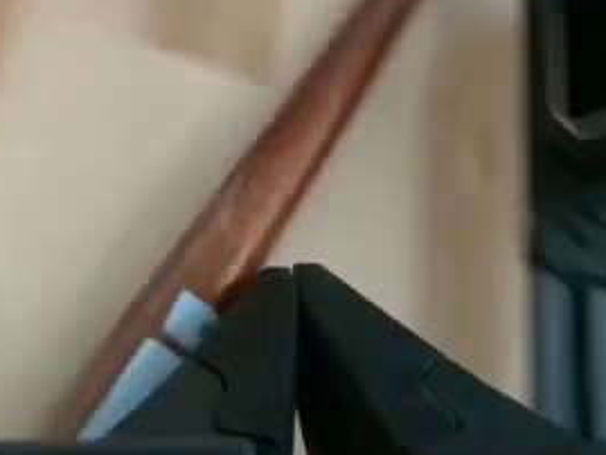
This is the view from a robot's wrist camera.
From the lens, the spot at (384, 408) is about 67 millimetres away.
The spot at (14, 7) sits 105 millimetres from the camera.
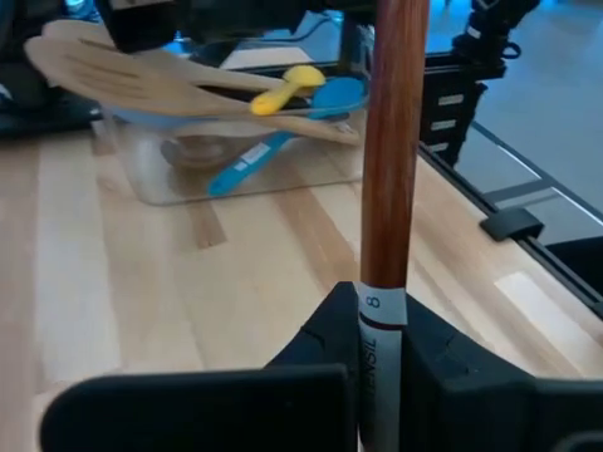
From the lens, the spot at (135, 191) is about 365 millimetres away.
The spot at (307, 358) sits 65 millimetres from the camera.
